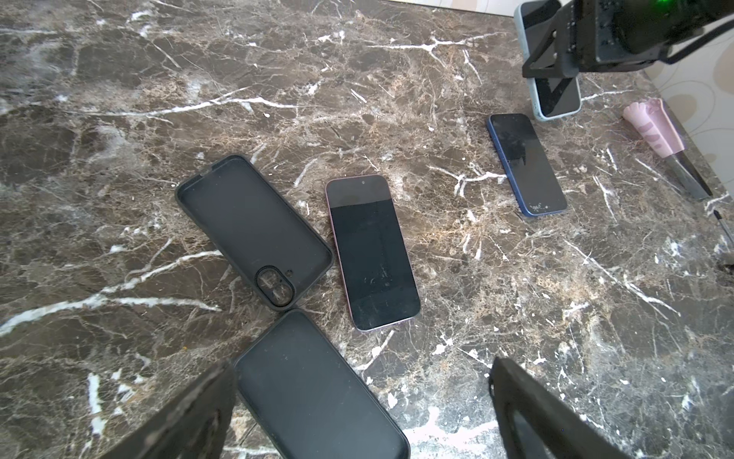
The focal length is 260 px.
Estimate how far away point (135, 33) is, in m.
0.29
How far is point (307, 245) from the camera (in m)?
0.25
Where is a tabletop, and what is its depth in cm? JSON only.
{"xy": [516, 297], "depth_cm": 28.5}
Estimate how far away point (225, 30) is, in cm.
32.4
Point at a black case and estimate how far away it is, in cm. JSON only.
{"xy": [317, 397], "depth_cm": 21.3}
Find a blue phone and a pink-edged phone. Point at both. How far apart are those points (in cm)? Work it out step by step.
Blue phone: pixel (526, 165), depth: about 34.8 cm
Pink-edged phone: pixel (371, 254), depth: about 25.8 cm
Gap across the image: about 23.7 cm
Depth gap = 34.8 - 25.8 = 9.0 cm
Total distance = sqrt(gap across the image^2 + depth gap^2) = sqrt(23.7^2 + 9.0^2) = 25.4 cm
